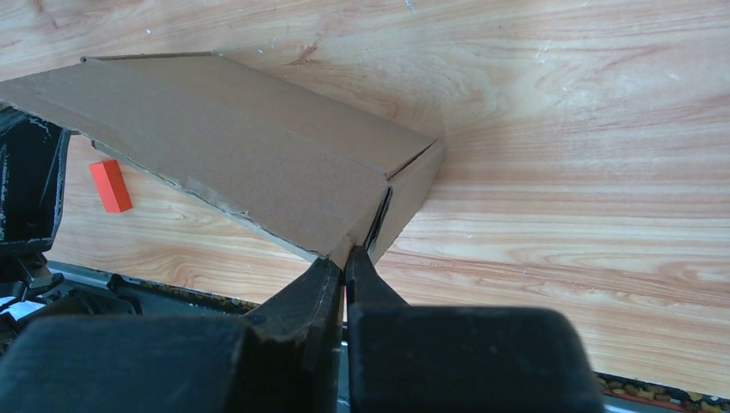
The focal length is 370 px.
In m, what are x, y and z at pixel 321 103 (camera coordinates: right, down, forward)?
(-0.024, -0.060, 0.220)

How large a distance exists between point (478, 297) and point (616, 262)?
0.269 feet

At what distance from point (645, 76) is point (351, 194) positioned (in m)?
0.15

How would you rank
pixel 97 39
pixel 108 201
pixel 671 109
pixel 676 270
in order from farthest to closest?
pixel 108 201
pixel 97 39
pixel 676 270
pixel 671 109

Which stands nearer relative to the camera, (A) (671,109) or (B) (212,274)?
(A) (671,109)

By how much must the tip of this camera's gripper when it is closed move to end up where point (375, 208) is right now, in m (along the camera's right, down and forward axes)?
(0.012, -0.016, -0.005)

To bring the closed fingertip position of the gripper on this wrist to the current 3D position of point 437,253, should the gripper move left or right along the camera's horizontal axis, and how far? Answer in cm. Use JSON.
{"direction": "right", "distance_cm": 5.7}

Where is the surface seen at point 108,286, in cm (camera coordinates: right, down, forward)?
(-29.4, 9.5, 42.5)

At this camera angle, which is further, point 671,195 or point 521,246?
point 521,246

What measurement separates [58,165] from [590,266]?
0.30m

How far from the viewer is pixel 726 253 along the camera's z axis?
0.598 ft

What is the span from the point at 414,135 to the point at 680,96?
0.413 ft

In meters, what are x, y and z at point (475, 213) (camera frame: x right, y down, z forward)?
(0.070, 0.006, 0.227)

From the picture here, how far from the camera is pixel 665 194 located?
0.18 meters

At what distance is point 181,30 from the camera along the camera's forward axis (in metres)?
0.27

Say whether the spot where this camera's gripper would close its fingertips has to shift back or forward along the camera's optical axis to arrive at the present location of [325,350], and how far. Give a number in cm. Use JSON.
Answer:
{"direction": "back", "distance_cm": 7.6}

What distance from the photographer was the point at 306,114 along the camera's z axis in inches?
7.67

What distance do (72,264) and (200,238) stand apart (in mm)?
247

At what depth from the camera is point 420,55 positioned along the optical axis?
21.0cm

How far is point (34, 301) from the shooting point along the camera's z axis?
0.47 meters

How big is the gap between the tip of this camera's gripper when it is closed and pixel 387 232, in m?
0.03

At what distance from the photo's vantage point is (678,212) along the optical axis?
0.18 meters

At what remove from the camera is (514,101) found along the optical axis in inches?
7.80

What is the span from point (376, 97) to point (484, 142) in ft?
0.23

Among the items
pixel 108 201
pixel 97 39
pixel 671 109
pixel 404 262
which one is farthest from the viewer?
pixel 108 201

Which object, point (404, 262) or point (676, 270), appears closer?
point (676, 270)

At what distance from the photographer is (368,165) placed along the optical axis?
0.16 m
